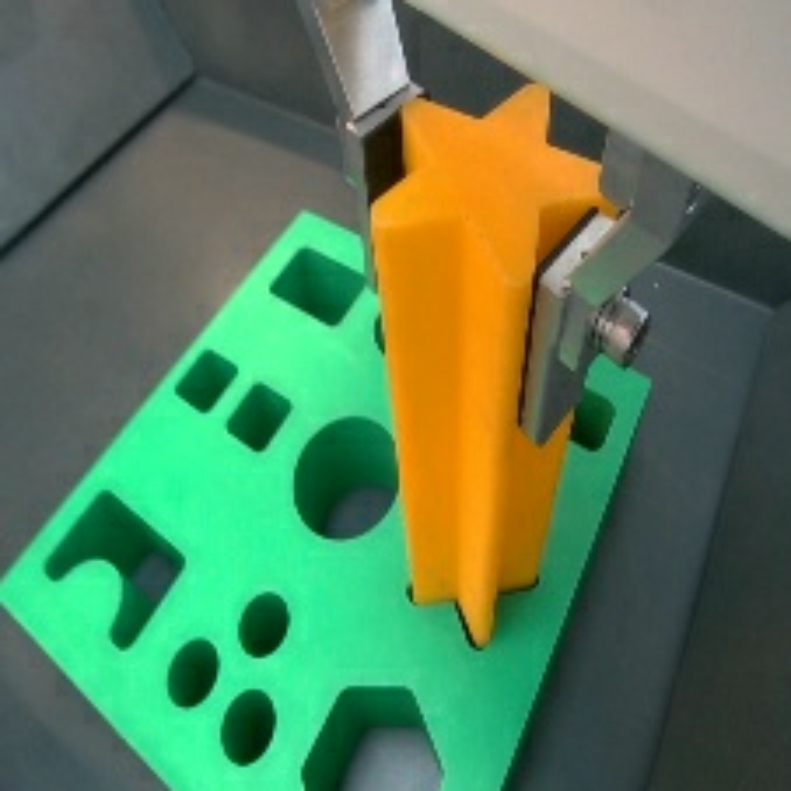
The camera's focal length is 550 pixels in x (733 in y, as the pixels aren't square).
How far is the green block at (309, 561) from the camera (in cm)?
26.0
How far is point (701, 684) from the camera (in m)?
0.25
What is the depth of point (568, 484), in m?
0.26
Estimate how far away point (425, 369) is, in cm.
13.8
